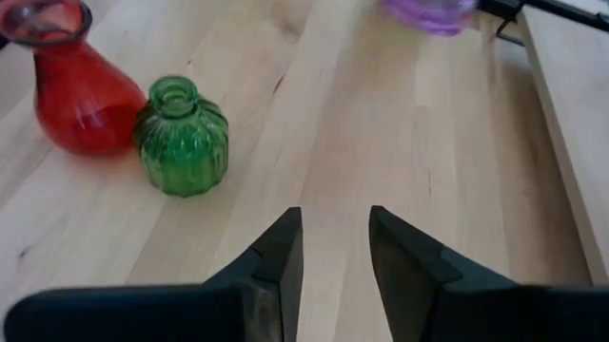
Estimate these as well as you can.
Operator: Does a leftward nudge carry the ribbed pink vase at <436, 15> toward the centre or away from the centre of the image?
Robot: toward the centre
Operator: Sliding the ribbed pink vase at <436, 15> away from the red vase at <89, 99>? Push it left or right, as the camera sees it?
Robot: right
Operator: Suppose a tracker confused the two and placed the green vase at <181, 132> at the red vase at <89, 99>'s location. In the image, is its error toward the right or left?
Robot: left
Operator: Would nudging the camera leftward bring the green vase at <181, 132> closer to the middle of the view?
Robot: yes
